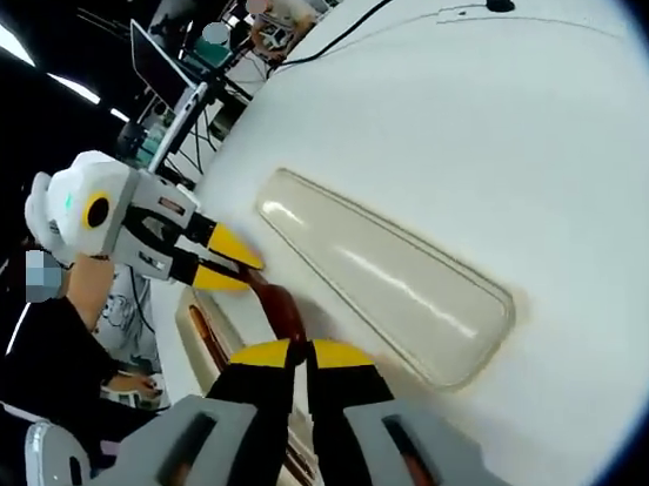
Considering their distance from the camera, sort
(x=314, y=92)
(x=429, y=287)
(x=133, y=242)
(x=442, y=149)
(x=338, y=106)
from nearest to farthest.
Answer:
(x=429, y=287)
(x=442, y=149)
(x=133, y=242)
(x=338, y=106)
(x=314, y=92)

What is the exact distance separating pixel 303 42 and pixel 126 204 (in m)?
0.58

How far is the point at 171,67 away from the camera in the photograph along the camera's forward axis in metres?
0.33

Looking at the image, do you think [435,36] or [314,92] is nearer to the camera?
[435,36]

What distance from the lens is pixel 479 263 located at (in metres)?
0.10

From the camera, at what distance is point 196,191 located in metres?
0.46

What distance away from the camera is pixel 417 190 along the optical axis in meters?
0.14

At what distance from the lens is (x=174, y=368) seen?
0.25 meters

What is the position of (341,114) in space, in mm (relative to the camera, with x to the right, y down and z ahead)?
(19, -127, 222)

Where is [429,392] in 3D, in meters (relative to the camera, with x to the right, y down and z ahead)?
(0.049, 0.069, 0.091)

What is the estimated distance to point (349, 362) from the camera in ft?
0.28

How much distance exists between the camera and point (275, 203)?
230 mm

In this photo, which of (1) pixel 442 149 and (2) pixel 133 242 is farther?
(2) pixel 133 242

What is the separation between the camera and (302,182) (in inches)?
8.51

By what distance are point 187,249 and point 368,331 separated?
0.34 meters

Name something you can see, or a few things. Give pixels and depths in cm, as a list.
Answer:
- monitor [158,68]: 36.4 cm

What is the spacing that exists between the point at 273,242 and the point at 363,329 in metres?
0.12

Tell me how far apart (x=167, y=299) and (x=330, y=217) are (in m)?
0.33
